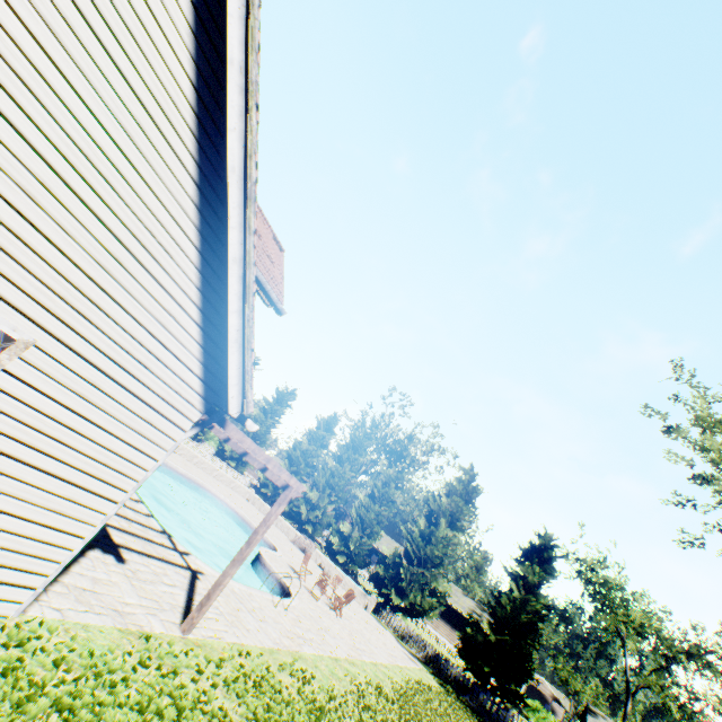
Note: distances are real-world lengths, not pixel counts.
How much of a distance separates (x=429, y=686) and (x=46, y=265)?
73.6ft

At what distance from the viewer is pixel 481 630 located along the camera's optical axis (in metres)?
25.6

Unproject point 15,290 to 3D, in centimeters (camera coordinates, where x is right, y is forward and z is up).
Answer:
(-327, 342, 67)

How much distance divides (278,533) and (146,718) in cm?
2596

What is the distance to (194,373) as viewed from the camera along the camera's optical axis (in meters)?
5.00

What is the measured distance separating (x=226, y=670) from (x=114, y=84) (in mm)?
8749

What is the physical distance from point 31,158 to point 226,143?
1.79 m

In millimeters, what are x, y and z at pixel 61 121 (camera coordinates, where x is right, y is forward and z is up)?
(-2758, 3324, 2207)

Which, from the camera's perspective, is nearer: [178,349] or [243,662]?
[178,349]

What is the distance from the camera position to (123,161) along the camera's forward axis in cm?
375

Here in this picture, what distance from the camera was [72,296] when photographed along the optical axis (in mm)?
3752

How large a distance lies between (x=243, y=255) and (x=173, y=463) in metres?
21.2

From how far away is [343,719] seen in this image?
7820 mm

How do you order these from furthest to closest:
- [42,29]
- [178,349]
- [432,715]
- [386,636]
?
[386,636]
[432,715]
[178,349]
[42,29]

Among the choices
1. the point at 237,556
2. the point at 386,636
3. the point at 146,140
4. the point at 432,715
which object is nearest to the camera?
the point at 146,140

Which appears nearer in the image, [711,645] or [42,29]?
[42,29]

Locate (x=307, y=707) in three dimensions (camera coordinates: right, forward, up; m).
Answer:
(-1.08, 7.25, -6.97)

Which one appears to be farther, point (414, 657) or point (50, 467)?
point (414, 657)

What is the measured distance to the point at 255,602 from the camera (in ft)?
34.3

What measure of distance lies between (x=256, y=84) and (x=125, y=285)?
2.70m

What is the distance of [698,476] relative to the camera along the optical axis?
21.8 meters

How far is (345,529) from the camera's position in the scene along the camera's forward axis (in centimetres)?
3034

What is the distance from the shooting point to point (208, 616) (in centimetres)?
765
